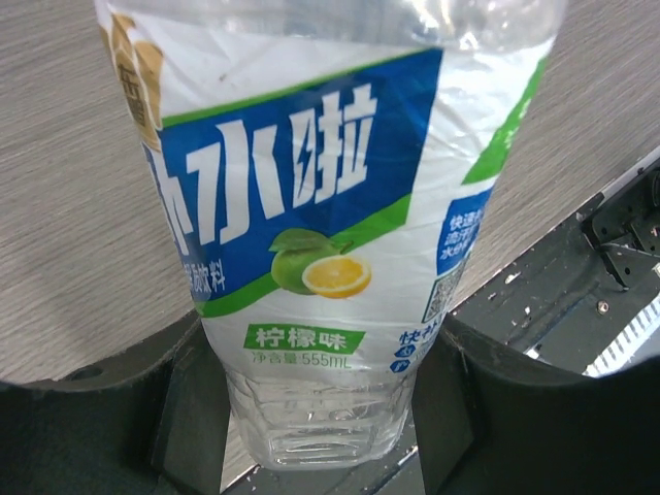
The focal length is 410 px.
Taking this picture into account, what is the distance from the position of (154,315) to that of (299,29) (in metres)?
0.22

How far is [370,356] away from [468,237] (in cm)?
3.6

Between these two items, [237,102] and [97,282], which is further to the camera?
[97,282]

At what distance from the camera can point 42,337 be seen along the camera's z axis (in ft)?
0.70

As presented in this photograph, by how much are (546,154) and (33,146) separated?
0.37m

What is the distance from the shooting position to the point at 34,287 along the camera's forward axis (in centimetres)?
21.6

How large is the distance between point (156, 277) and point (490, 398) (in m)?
0.21

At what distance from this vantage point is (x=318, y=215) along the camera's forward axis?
0.06m

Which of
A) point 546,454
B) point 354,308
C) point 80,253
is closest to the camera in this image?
point 546,454

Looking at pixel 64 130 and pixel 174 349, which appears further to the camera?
pixel 64 130

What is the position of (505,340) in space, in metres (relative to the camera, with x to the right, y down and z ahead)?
(0.132, 0.069, 0.304)

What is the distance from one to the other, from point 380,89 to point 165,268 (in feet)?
0.70

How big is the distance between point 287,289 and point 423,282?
0.03 meters

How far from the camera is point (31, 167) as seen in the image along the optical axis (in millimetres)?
224

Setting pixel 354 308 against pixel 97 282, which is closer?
pixel 354 308

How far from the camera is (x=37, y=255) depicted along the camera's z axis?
219 millimetres

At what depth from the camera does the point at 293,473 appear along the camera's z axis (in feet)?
0.80

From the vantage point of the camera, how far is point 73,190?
229 mm

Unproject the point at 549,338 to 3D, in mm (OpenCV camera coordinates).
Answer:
(172, 70, 316)

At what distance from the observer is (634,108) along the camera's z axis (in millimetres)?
389

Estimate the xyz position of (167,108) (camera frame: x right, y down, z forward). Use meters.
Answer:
(-0.022, -0.019, 0.055)

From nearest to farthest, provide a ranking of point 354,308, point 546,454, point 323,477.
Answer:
point 546,454 → point 354,308 → point 323,477

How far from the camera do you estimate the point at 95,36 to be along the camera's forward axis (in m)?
0.24
